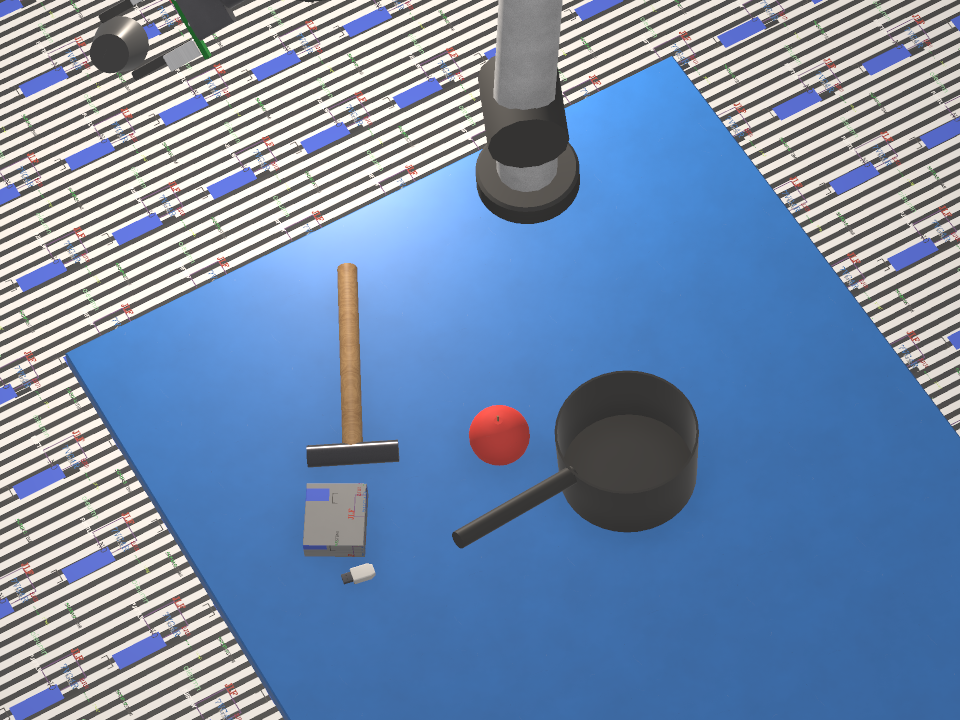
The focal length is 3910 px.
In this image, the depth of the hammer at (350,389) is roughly 16 ft.
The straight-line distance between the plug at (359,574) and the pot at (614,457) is 1 ft.
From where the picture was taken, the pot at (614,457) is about 15 ft away.
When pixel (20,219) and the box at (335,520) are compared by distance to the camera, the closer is the box at (335,520).
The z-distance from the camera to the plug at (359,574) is 15 ft.
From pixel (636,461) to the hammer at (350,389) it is 1 ft.
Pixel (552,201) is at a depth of 16 ft.
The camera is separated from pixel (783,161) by 19 ft.
